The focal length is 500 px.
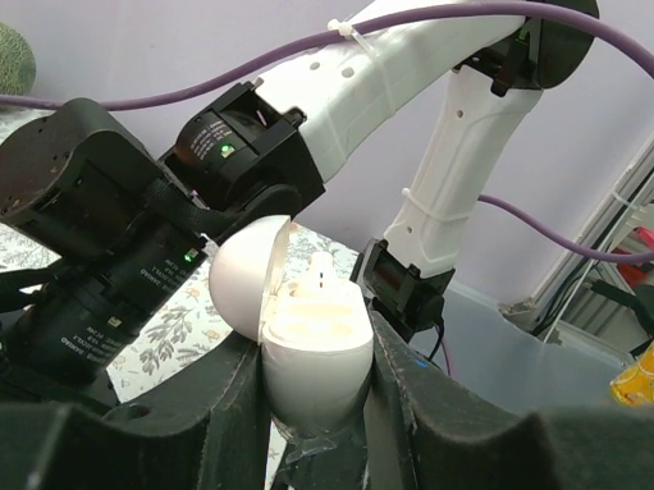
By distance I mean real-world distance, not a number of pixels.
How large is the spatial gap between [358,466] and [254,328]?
1.253ft

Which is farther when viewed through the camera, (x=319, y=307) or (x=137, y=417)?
(x=319, y=307)

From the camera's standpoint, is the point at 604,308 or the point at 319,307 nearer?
the point at 319,307

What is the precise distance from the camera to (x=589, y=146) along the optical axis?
724 millimetres

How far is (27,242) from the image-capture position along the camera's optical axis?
528mm

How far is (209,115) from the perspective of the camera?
0.967 feet

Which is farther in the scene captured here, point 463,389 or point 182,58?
point 182,58

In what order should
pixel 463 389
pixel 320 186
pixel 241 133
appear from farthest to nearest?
pixel 320 186 → pixel 241 133 → pixel 463 389

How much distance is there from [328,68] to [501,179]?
21.32 inches

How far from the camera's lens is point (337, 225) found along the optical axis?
33.59 inches

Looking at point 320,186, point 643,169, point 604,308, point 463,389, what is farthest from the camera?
point 604,308

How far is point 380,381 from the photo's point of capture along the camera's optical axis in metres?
0.090

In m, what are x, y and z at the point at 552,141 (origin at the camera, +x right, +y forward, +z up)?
(0.327, 0.731, 0.150)

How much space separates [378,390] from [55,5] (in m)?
0.925

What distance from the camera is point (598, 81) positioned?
0.687m

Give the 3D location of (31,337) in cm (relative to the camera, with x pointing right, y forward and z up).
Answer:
(-15.7, 26.2, -4.9)

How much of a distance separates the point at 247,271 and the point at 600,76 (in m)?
0.727

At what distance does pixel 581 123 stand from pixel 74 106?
27.06 inches

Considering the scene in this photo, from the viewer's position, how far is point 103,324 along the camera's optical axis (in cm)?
27.1

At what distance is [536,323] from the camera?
81.0 centimetres

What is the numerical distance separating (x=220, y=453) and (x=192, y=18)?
2.655 ft

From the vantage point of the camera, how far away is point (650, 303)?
165.9 centimetres

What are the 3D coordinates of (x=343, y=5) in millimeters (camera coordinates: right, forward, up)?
(23, 712, 336)
